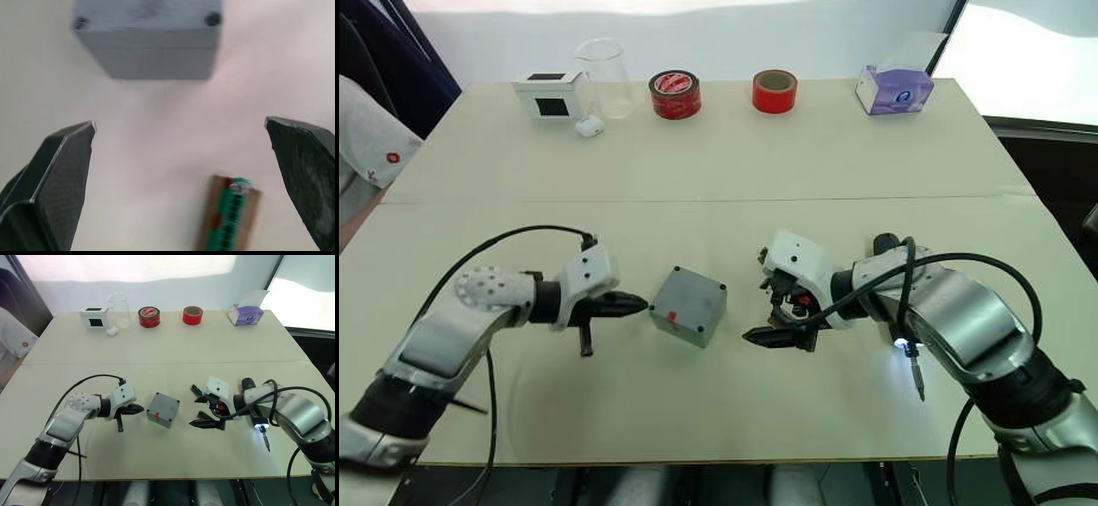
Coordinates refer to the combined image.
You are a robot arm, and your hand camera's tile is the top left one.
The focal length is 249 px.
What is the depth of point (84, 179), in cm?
8.8
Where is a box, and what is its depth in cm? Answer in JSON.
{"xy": [150, 58], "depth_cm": 15.1}
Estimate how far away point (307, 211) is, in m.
0.07
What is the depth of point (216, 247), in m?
0.14
